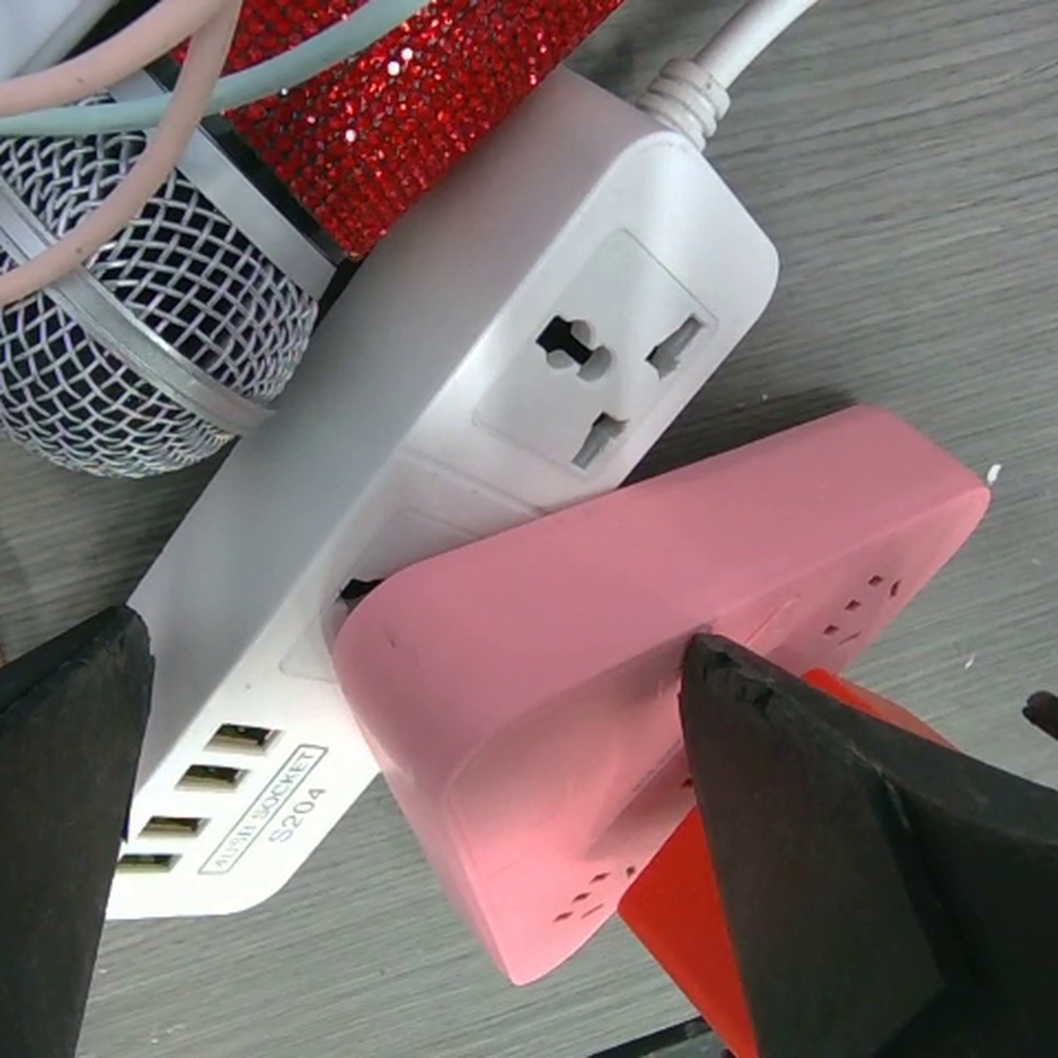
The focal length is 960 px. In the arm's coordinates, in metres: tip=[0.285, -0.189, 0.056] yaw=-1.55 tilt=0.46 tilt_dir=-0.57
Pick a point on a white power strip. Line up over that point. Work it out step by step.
White power strip: at (545, 309)
Spot straight below the gripper: (418, 648)
Error right in the picture ≈ 0.019 m
Error up in the picture ≈ 0.052 m
Picture right, in the arm's axes = (cos(yaw), sin(yaw)) = (cos(-1.55), sin(-1.55)) = (0.021, -1.000)
Picture up, in the arm's axes = (-sin(yaw), cos(yaw)) = (1.000, 0.021)
Move = error right · picture right + error up · picture up = 0.019 · (0.021, -1.000) + 0.052 · (1.000, 0.021) = (0.052, -0.018) m
Target = tip + move = (0.285, -0.189) + (0.052, -0.018) = (0.337, -0.207) m
Distance to move = √(0.052² + (-0.018)²) = 0.055 m
Lined up already (within 0.02 m)? 0.055 ≥ 0.02, so no
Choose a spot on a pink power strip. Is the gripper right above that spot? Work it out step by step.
Pink power strip: at (505, 651)
Spot straight below the gripper: (418, 648)
Error right in the picture ≈ 0.009 m
Error up in the picture ≈ 0.008 m
Picture right, in the arm's axes = (cos(yaw), sin(yaw)) = (cos(-1.55), sin(-1.55)) = (0.021, -1.000)
Picture up, in the arm's axes = (-sin(yaw), cos(yaw)) = (1.000, 0.021)
Move = error right · picture right + error up · picture up = 0.009 · (0.021, -1.000) + 0.008 · (1.000, 0.021) = (0.008, -0.009) m
Target = tip + move = (0.285, -0.189) + (0.008, -0.009) = (0.293, -0.198) m
Distance to move = √(0.008² + (-0.009)²) = 0.012 m
Lined up (within 0.02 m)? 0.012 < 0.02, so yes
